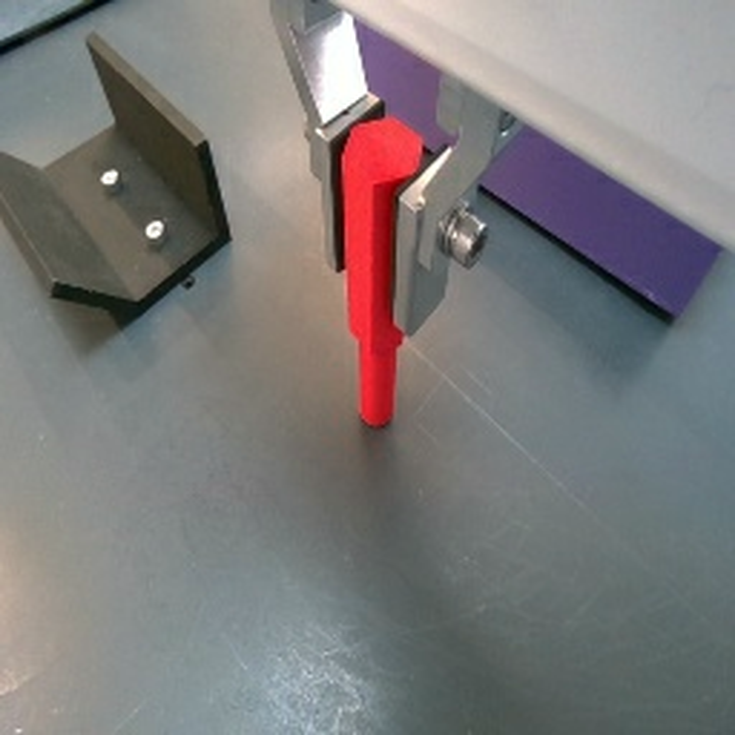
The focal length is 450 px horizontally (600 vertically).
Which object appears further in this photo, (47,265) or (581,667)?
(47,265)

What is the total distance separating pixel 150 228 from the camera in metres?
0.238

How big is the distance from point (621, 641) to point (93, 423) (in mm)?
223

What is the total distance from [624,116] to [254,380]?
0.173m

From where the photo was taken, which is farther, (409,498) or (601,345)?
(601,345)

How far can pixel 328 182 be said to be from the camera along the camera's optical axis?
13.6cm

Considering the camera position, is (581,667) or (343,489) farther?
(343,489)

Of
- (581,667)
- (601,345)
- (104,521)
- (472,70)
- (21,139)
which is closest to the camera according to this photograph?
(472,70)

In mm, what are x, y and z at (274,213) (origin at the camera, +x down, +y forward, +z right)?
(-66, 259, -49)

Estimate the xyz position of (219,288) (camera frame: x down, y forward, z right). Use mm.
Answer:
(-31, 234, -73)

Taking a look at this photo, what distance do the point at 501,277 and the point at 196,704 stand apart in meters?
0.195

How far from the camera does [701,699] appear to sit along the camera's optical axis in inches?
5.82

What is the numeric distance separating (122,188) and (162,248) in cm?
5.2

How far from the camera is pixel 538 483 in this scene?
18.2 centimetres

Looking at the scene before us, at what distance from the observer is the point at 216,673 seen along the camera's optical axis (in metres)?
0.155

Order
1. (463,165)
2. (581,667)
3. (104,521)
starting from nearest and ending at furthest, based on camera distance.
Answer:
(463,165)
(581,667)
(104,521)

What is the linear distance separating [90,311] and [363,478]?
6.21 inches

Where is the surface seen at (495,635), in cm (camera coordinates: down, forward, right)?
(7.2, 15.8, 4.8)

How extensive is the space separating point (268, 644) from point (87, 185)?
0.753ft

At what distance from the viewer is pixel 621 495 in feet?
0.588

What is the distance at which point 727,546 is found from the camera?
0.169 m

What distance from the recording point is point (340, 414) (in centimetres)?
19.9

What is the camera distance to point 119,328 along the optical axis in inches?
8.82
